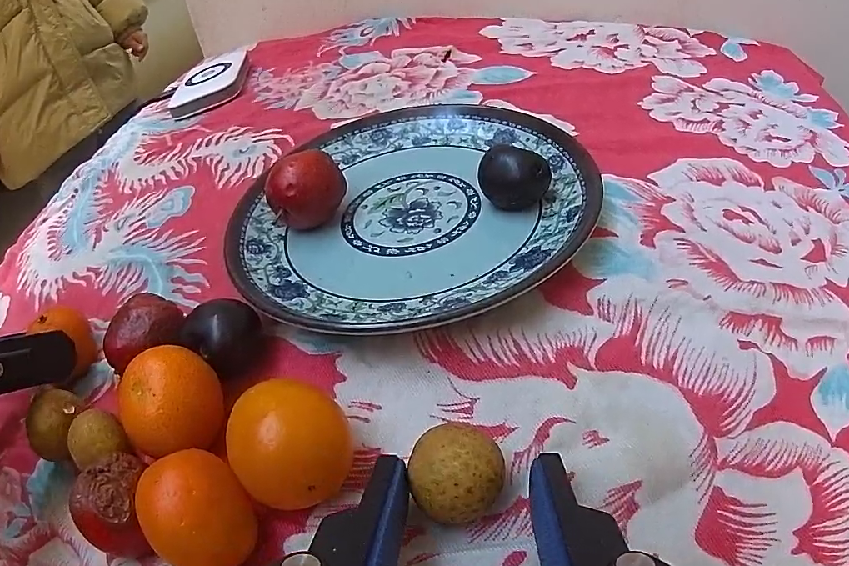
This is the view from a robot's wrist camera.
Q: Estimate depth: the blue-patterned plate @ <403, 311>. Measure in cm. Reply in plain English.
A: From the viewpoint of this photo, the blue-patterned plate @ <403, 311> is 16 cm away.
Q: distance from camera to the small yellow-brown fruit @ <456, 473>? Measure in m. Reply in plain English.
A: The z-distance from the camera to the small yellow-brown fruit @ <456, 473> is 0.11 m.
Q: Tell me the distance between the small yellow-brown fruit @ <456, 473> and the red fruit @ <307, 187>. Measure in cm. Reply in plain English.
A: Going straight from the small yellow-brown fruit @ <456, 473> to the red fruit @ <307, 187> covers 13 cm.
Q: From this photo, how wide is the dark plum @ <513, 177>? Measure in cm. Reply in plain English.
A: The dark plum @ <513, 177> measures 3 cm across.
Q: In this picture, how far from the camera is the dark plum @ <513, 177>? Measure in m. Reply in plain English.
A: The dark plum @ <513, 177> lies at roughly 0.18 m from the camera.
